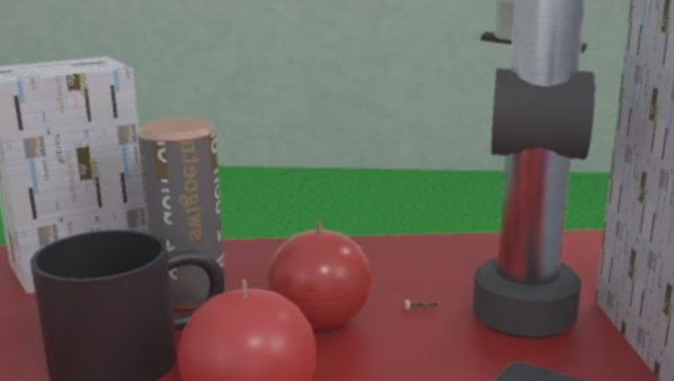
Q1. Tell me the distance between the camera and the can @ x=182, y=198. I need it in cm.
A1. 56.7

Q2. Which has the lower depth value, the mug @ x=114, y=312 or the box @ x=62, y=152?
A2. mug

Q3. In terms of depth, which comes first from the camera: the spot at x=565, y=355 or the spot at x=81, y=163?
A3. spot at x=565, y=355

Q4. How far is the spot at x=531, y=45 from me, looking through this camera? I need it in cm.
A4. 51.3

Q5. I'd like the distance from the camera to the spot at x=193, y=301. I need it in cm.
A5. 59.3

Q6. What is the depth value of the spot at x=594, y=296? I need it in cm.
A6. 61.3

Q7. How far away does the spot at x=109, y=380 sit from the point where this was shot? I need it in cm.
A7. 49.0

